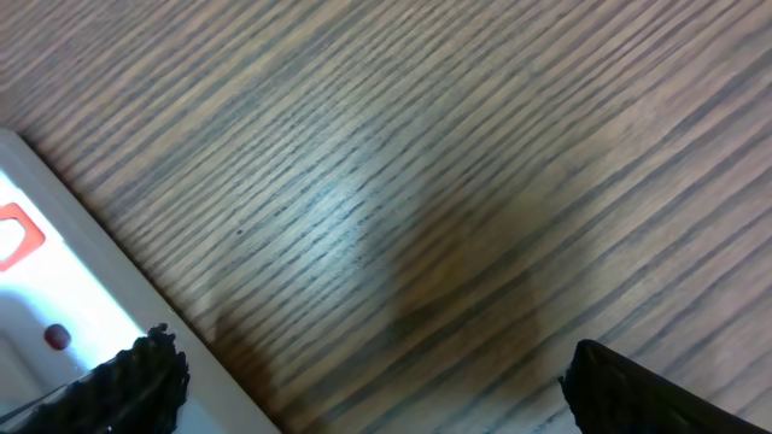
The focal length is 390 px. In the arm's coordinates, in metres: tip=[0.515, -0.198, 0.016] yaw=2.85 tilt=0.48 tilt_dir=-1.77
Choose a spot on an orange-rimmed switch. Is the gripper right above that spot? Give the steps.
Orange-rimmed switch: pixel (25, 247)
Spot straight below the gripper: (385, 338)
Gap right in the picture ≈ -0.093 m
Gap up in the picture ≈ 0.026 m
Picture right, in the arm's axes = (cos(yaw), sin(yaw)) = (cos(2.85), sin(2.85)) = (-0.958, 0.287)
Picture up, in the arm's axes = (-sin(yaw), cos(yaw)) = (-0.287, -0.958)
Move = gap right × picture right + gap up × picture up = -0.093 × (-0.958, 0.287) + 0.026 × (-0.287, -0.958) = (0.082, -0.052) m
Goal = tip + move = (0.515, -0.198) + (0.082, -0.052) = (0.597, -0.250) m
Length of the move = √(0.082² + (-0.052)²) = 0.097 m
Lined up (within 0.02 m)? 0.097 ≥ 0.02, so no
